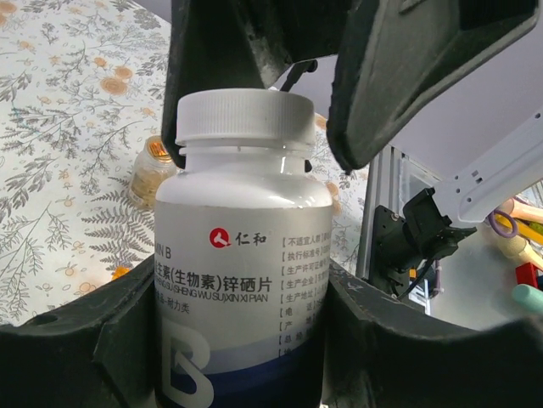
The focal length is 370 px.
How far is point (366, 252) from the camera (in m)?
0.599
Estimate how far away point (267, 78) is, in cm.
14.3
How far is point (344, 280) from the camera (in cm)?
10.4
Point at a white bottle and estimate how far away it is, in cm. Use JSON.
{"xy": [243, 212], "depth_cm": 8.3}
